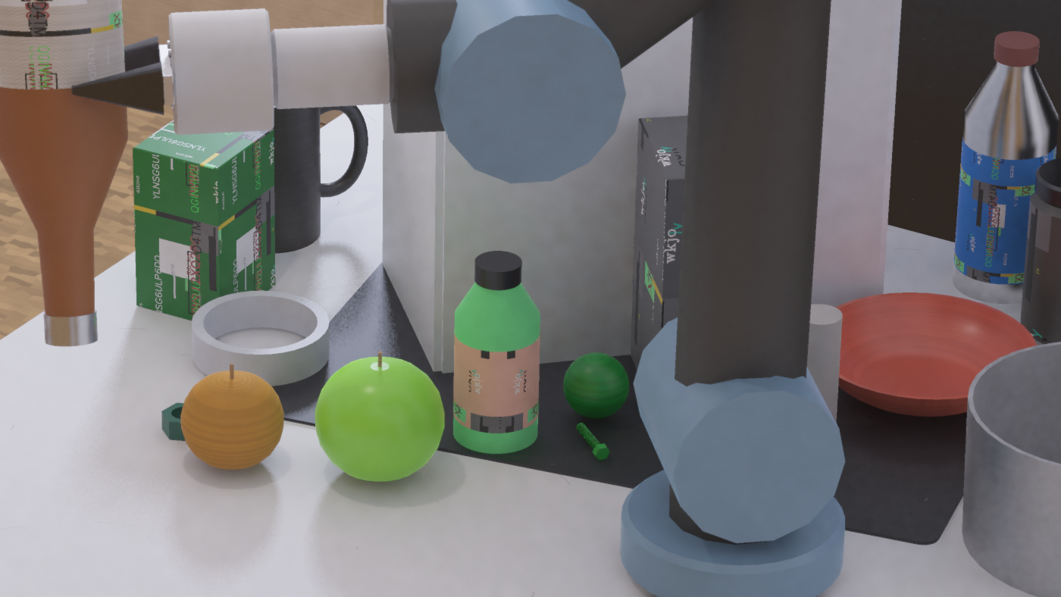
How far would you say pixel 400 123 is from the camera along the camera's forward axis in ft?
8.051

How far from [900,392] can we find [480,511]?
31.4 centimetres

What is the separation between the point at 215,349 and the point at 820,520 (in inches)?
17.65

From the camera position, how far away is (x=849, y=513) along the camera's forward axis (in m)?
2.742

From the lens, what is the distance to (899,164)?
3.329 m

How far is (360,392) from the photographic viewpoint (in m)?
2.731

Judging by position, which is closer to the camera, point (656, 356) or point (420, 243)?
point (656, 356)

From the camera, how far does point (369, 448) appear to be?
107.43 inches

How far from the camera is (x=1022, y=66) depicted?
9.648ft

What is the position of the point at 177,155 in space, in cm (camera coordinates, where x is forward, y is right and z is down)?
(291.1, -23.5, -9.5)

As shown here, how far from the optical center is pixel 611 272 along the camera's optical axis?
2891mm

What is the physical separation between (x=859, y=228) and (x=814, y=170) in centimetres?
38.2

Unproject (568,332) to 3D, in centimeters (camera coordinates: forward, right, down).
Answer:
(290.4, 2.5, 2.3)

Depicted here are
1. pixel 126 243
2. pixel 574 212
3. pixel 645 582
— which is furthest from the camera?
pixel 126 243

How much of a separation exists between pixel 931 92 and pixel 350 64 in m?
0.933

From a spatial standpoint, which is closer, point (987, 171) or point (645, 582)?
point (645, 582)

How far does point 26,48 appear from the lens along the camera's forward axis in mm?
2415
